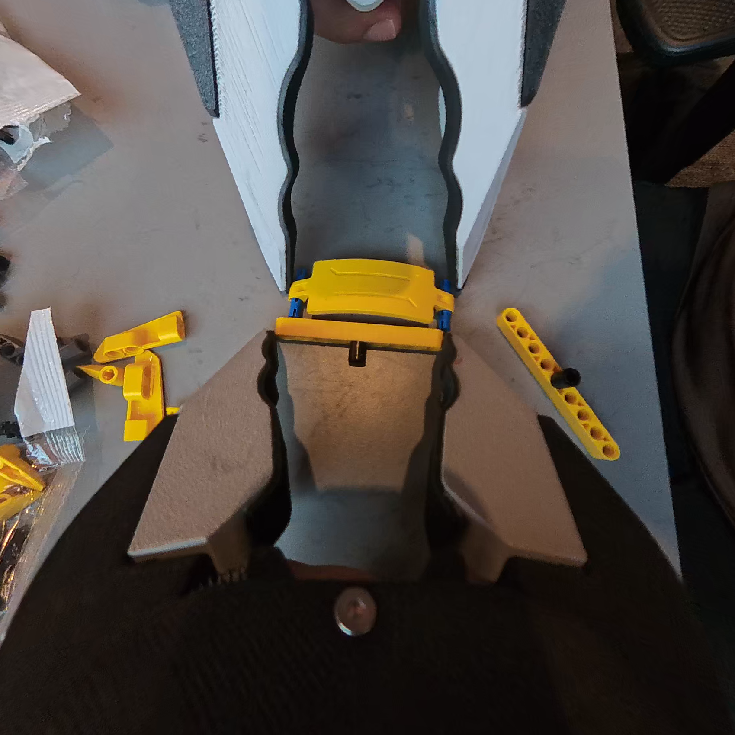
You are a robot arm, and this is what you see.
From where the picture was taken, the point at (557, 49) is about 7.3 inches away.
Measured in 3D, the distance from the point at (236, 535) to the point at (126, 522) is 0.8 inches.
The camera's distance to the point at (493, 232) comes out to 6.5 inches.
